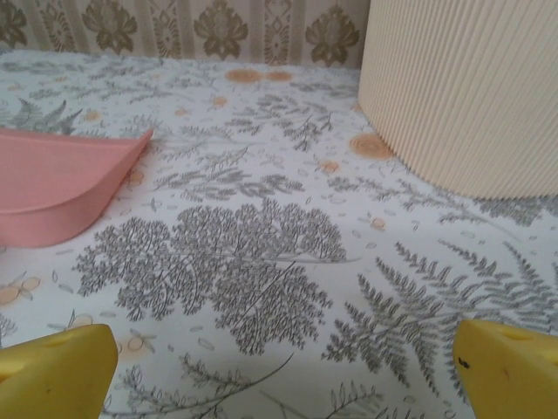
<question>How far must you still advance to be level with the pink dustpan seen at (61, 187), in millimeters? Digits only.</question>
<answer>150</answer>
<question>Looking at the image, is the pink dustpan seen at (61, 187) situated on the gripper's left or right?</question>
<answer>left</answer>
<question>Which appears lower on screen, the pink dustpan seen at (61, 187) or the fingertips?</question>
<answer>the fingertips</answer>
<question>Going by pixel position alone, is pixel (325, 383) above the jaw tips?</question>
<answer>no</answer>
